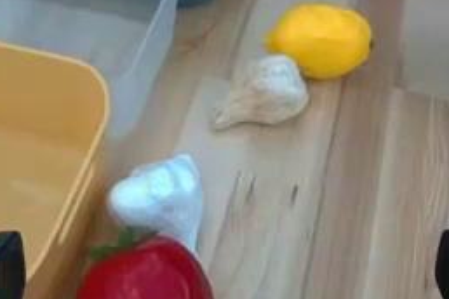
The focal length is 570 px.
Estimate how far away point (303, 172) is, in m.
0.36
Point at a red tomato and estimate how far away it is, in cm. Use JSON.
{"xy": [145, 294], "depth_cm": 25.4}
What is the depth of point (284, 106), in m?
0.36
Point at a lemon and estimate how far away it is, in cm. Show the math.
Pixel: (322, 33)
Opposite edges: (285, 12), (359, 64)
Size in the image = sqrt((359 - 285)**2 + (64 - 12)**2) = 90 px
True size ~ 6.1 cm
Depth = focal length * true size / size in the image = 570 * 6.1 / 90 = 38.6 cm
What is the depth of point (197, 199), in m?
0.31
